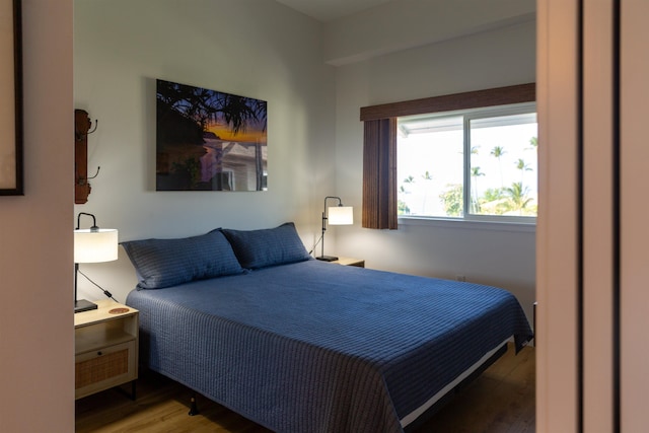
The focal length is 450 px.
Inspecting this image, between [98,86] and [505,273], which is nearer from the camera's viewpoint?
[98,86]

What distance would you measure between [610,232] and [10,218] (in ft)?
4.35

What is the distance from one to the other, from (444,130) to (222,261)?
2.42m

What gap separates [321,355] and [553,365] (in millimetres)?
1622

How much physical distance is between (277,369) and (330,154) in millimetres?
3225

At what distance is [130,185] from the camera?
331 centimetres

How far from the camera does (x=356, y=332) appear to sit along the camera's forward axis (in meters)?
2.20

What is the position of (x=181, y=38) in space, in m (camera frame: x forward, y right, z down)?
(3.58, -1.14, -1.42)

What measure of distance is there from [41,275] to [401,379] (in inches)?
53.7

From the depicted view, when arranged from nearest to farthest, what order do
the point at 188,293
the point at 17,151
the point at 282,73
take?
the point at 17,151 → the point at 188,293 → the point at 282,73

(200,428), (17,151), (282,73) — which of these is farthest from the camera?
(282,73)

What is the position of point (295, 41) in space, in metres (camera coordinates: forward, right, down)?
(4.52, -0.29, -1.76)

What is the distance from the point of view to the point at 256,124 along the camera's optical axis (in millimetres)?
4133

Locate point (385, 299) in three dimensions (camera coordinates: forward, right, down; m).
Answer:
(2.82, 0.38, 0.52)

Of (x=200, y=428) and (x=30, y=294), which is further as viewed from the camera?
(x=200, y=428)

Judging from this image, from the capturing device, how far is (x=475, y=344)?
7.95 feet

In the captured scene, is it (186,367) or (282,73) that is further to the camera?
(282,73)

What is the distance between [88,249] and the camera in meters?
2.59

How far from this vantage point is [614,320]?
372mm

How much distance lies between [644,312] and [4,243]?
135cm

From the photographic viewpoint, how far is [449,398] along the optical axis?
2.27 meters

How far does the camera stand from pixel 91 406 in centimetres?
268

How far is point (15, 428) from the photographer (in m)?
1.21
